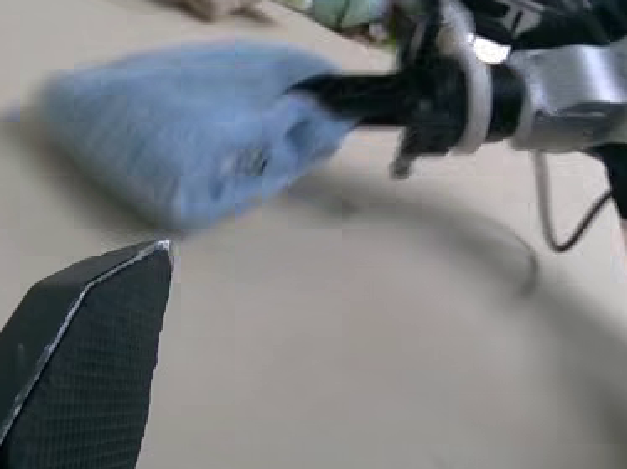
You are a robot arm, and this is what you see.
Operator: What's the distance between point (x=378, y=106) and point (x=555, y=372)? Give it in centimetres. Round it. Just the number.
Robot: 17
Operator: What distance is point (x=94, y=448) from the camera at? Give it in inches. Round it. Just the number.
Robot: 3
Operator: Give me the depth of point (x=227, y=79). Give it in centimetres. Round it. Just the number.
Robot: 37
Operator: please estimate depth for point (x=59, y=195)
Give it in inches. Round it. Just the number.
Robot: 12
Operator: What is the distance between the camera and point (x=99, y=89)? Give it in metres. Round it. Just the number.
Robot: 0.33
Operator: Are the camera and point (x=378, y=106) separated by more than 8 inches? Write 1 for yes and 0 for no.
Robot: 1
